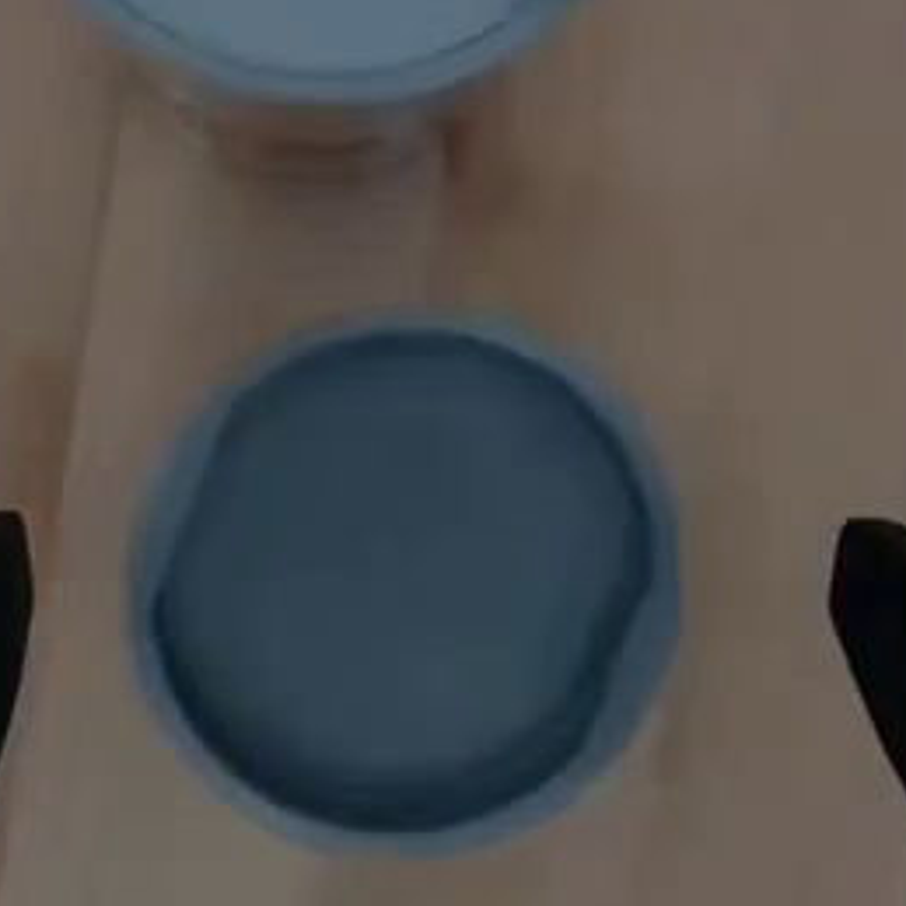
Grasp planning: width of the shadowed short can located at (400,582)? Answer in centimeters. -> Just about 7 cm.
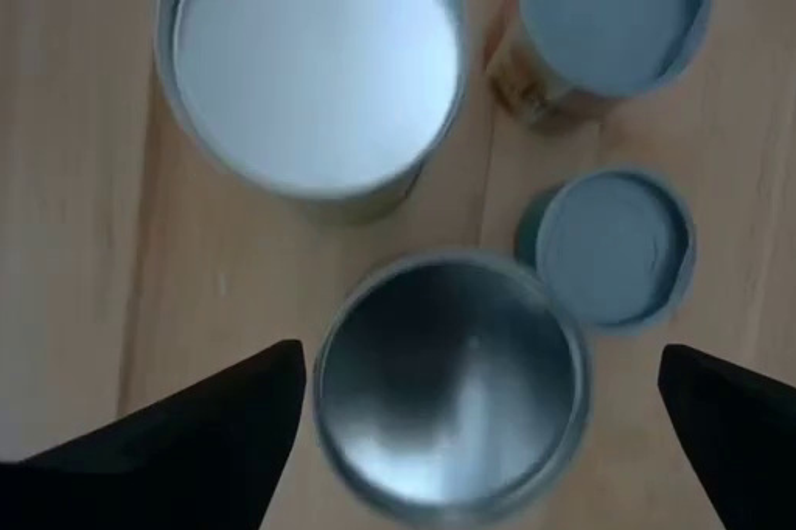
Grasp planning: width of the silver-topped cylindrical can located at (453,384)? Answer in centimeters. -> Just about 7 cm.
